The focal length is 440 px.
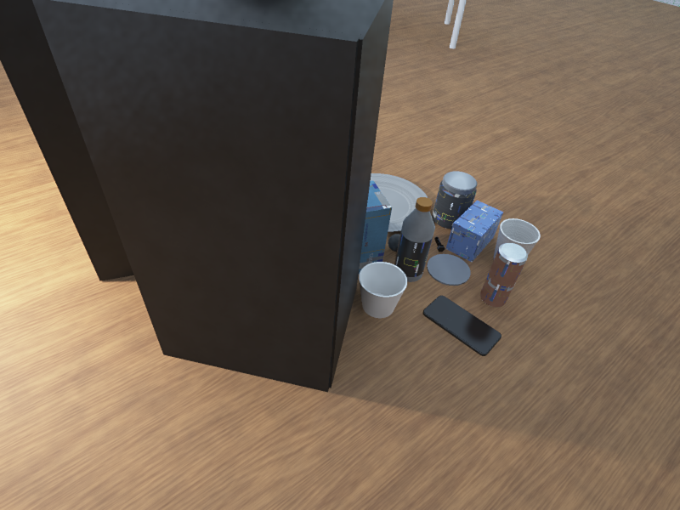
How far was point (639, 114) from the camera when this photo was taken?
1.628 metres

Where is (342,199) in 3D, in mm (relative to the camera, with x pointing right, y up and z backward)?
(3, 59, -464)

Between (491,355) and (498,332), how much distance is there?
2.05 inches

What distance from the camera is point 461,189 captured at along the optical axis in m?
0.987

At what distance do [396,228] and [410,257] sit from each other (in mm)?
168

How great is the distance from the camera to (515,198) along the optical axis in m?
1.180

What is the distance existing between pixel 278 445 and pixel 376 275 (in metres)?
0.361

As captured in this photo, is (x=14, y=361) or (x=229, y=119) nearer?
(x=229, y=119)

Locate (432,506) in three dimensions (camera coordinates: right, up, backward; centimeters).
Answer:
(12.9, -35.0, -61.6)

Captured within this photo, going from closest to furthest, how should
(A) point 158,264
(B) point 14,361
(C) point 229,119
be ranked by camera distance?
(C) point 229,119 < (A) point 158,264 < (B) point 14,361

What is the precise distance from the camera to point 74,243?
0.953 meters

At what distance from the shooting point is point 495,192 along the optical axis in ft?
3.922

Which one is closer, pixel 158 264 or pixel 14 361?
pixel 158 264

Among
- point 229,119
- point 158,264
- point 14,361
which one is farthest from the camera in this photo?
point 14,361

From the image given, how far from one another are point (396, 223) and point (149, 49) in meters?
0.734

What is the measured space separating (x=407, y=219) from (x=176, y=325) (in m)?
0.456

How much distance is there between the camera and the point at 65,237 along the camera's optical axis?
3.166 ft

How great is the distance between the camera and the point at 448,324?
2.767 ft

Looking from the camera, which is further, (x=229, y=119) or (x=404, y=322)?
(x=404, y=322)

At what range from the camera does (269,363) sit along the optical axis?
71.1 centimetres

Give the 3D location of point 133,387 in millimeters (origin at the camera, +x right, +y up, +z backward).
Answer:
(-337, -215, -719)

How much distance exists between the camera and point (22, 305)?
82.4 cm

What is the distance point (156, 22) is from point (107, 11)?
0.045 meters
